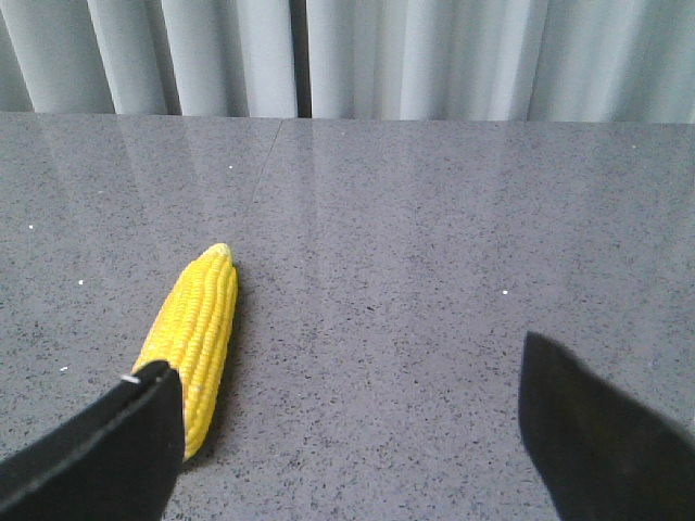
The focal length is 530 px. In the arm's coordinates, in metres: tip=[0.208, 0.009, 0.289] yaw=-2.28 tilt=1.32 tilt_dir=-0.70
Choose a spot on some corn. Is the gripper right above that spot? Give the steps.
Corn: at (189, 333)
Where the gripper would land: below the picture
Error right in the picture ~ -0.102 m
Error up in the picture ~ 0.155 m
Picture right, in the arm's axes = (cos(yaw), sin(yaw)) = (cos(-2.28), sin(-2.28)) = (-0.651, -0.759)
Picture up, in the arm's axes = (-sin(yaw), cos(yaw)) = (0.759, -0.651)
Move = error right * picture right + error up * picture up = -0.102 * (-0.651, -0.759) + 0.155 * (0.759, -0.651) = (0.184, -0.023) m
New position = tip + move = (0.208, 0.009) + (0.184, -0.023) = (0.392, -0.014) m
Length of the move = sqrt(0.184**2 + (-0.023)**2) = 0.185 m
Lined up (within 0.02 m)? 0.185 >= 0.02, so no
